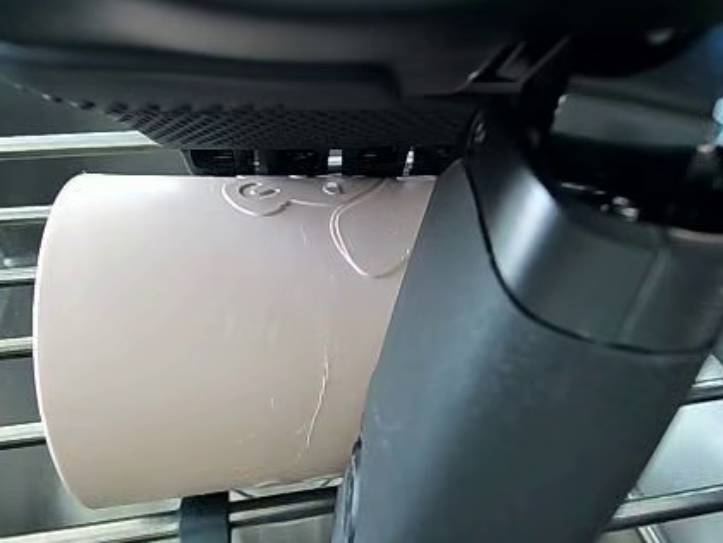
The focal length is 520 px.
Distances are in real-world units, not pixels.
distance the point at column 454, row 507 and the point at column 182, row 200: ~6.3 cm
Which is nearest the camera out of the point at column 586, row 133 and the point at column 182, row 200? The point at column 586, row 133 is closer.
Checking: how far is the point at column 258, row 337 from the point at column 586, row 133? Looks like 5.5 cm.
